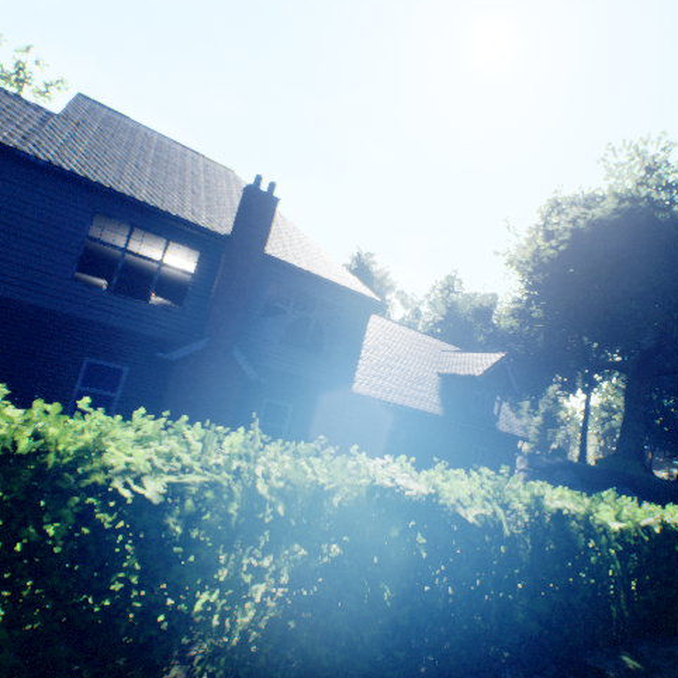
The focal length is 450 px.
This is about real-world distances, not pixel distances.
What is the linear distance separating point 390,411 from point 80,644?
1423 centimetres

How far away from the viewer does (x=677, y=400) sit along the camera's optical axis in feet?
157

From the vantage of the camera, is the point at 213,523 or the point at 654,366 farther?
the point at 654,366

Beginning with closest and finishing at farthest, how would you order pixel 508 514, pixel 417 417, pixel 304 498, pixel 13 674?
1. pixel 13 674
2. pixel 304 498
3. pixel 508 514
4. pixel 417 417

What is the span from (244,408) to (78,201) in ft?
23.4

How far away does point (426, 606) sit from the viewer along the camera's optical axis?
571 centimetres

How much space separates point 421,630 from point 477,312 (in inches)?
2486

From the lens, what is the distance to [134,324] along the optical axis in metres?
12.9

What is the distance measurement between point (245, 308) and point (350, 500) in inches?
378

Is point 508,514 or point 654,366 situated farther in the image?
point 654,366

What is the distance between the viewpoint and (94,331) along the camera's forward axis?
1248cm

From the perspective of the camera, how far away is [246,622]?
5770 millimetres

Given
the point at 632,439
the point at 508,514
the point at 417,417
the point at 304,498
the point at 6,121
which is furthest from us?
the point at 632,439

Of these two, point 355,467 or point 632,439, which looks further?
point 632,439

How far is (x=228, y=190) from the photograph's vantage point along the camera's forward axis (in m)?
17.3

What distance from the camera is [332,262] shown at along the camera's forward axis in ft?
56.6

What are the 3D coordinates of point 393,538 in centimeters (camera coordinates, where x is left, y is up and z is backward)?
(-64, -229, -511)

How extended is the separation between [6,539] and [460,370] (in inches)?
737

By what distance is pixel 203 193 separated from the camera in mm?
15672

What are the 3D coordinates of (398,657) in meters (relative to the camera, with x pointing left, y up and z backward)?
(-0.67, -3.49, -4.85)

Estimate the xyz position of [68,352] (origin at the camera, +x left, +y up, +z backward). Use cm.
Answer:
(680, -35, -1219)

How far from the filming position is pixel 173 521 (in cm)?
396

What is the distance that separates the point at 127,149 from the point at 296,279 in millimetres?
6632
